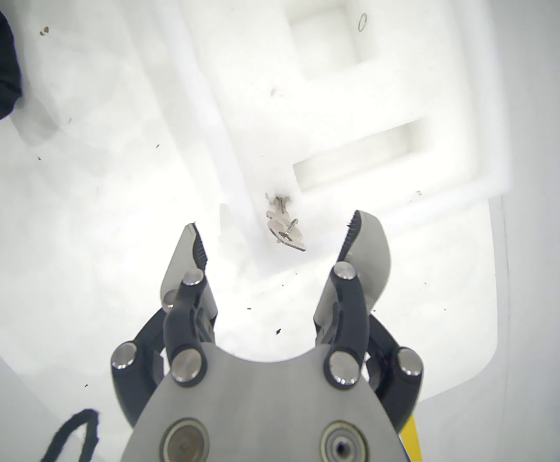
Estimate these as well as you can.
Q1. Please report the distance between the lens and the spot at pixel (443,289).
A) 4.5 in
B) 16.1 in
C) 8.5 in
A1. C

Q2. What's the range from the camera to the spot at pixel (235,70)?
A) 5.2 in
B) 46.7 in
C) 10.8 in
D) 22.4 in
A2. A

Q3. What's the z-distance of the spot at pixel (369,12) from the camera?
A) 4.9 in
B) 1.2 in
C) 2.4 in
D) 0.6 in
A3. A

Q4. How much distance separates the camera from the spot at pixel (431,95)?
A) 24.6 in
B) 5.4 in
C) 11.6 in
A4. B

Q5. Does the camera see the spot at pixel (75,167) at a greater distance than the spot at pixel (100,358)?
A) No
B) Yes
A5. A

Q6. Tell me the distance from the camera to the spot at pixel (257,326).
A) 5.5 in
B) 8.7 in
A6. B

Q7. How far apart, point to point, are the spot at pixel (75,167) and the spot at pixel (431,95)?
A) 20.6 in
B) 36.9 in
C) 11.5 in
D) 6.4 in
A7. C

